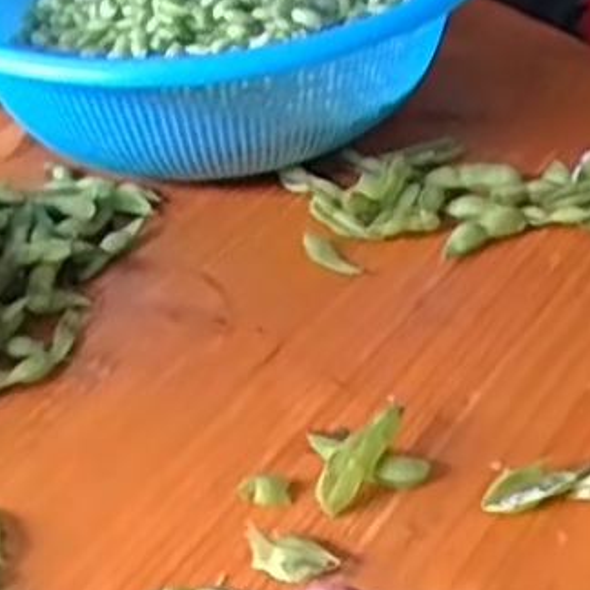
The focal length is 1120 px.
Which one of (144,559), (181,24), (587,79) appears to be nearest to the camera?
(144,559)

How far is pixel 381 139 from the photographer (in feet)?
2.08

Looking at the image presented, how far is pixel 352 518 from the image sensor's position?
381mm

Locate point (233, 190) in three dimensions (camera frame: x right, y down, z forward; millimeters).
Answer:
(-30, -52, 563)

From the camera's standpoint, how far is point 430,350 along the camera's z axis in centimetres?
45.2

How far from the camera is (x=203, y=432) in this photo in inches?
16.78

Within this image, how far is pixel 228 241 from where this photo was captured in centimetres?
52.5

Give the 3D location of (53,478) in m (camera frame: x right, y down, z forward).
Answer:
(-0.088, 0.067, 0.413)

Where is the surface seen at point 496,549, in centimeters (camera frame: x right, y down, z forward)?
(6.6, 8.3, 36.7)

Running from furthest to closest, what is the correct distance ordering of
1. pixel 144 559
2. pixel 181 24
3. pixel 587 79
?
pixel 587 79, pixel 181 24, pixel 144 559

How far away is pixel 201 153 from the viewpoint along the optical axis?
53.3 cm

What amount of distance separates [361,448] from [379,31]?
197 millimetres

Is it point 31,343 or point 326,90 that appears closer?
point 31,343

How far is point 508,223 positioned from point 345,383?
12.5 centimetres

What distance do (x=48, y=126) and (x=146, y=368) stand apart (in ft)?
0.51

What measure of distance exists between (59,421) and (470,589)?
174 mm

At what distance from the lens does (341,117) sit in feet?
1.77

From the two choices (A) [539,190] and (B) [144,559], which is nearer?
(B) [144,559]

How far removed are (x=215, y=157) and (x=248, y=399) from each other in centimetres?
14.5

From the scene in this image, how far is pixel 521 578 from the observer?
35.7 centimetres

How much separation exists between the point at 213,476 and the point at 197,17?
26.9cm

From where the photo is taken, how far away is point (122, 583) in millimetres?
367
